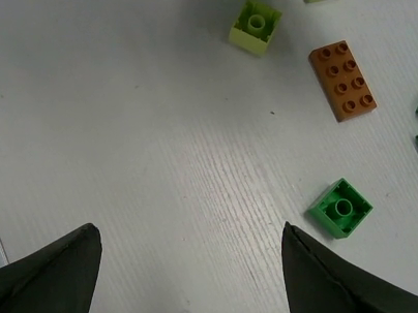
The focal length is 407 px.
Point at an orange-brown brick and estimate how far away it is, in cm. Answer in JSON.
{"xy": [343, 81], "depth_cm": 33.0}
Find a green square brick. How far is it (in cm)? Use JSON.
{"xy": [340, 206], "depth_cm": 30.5}
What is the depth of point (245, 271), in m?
0.30
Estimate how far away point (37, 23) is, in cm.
32.3
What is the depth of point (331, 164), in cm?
32.4
